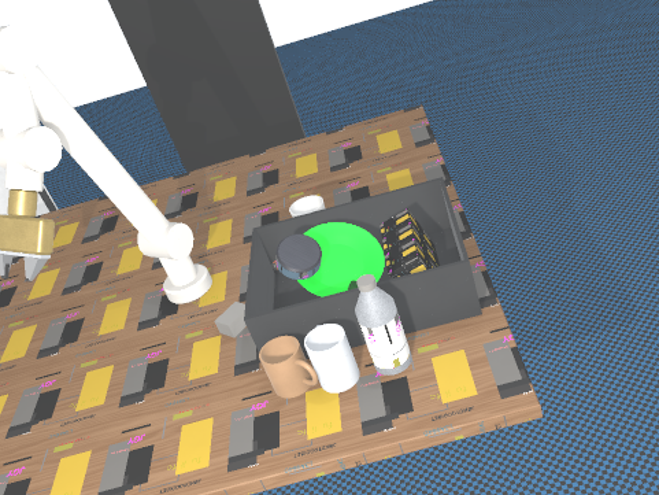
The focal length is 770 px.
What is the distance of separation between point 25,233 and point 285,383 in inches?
19.82

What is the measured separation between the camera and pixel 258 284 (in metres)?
1.482

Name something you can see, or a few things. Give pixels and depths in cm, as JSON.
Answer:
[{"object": "can", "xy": [297, 257], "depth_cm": 144.0}, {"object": "mug", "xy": [334, 361], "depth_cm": 126.8}, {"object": "block", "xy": [232, 320], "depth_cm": 151.1}, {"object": "bottle", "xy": [381, 328], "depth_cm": 124.4}]

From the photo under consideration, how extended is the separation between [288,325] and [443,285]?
278 millimetres

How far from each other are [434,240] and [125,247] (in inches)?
31.91

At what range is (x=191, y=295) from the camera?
1653 mm

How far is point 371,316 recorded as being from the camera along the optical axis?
123.3cm

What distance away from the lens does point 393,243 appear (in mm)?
1423

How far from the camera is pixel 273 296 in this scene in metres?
1.579

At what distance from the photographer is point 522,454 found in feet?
7.177

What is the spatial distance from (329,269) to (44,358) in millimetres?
644

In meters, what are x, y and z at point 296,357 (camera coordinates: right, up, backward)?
(-0.055, -0.184, -1.299)

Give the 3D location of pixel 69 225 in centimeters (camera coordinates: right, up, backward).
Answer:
(-70.4, 5.9, -214.8)

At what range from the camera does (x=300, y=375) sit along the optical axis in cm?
131.4

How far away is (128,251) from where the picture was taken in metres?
1.929
